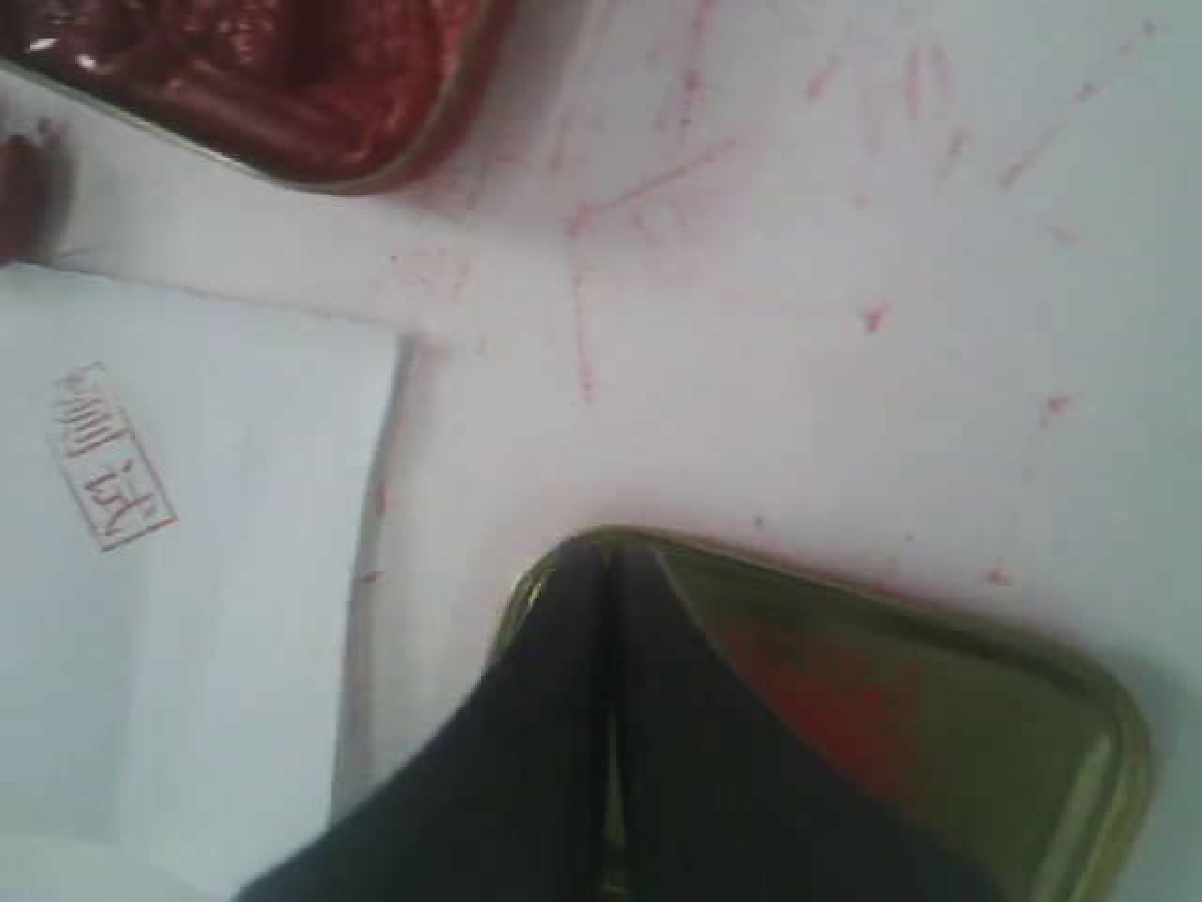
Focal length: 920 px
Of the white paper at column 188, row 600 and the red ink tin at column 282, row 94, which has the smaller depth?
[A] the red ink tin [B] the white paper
A

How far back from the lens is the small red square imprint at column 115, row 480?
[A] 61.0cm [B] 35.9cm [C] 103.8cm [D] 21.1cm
D

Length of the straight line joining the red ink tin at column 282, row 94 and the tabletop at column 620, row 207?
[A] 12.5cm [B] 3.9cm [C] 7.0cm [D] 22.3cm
C

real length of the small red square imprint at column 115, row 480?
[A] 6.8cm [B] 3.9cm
B

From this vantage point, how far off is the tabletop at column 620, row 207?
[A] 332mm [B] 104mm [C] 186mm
C

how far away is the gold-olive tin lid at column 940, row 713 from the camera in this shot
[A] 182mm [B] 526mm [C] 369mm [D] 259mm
A

